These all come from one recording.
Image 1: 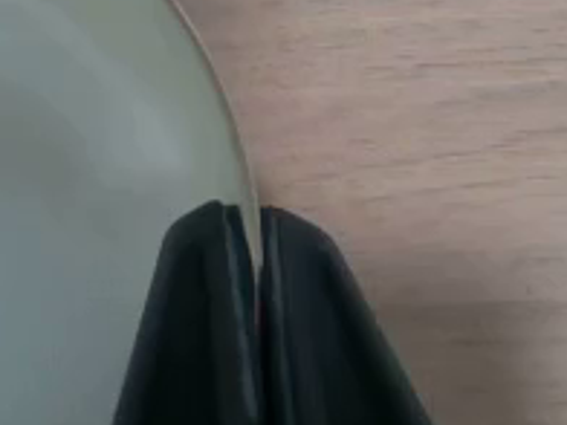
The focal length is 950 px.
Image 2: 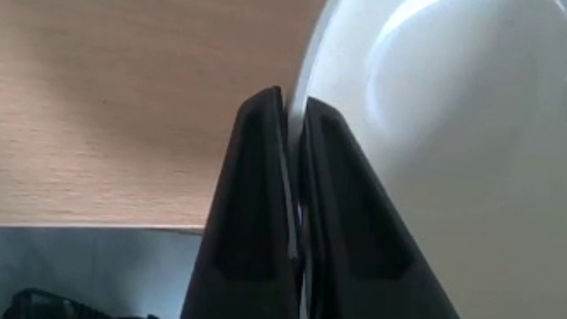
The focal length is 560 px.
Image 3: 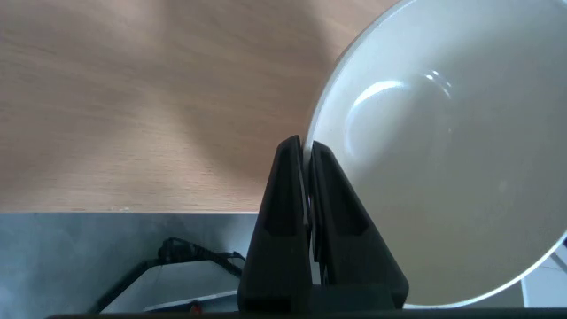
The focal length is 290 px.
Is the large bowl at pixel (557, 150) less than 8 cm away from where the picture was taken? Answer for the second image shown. no
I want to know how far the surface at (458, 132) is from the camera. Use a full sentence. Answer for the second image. The distance between the camera and the surface at (458, 132) comes out to 18.3 cm.
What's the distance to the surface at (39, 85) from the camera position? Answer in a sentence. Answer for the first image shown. The surface at (39, 85) has a depth from the camera of 15.4 cm.
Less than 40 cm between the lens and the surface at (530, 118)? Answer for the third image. yes
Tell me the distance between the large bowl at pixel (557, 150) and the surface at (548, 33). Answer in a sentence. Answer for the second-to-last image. The direct distance between the large bowl at pixel (557, 150) and the surface at (548, 33) works out to 3.8 cm.
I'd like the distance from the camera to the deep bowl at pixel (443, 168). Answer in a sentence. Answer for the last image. The estimated depth of the deep bowl at pixel (443, 168) from the camera is 17.7 cm.
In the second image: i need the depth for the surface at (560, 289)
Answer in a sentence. Along the camera's viewing axis, the surface at (560, 289) is 17.1 cm out.
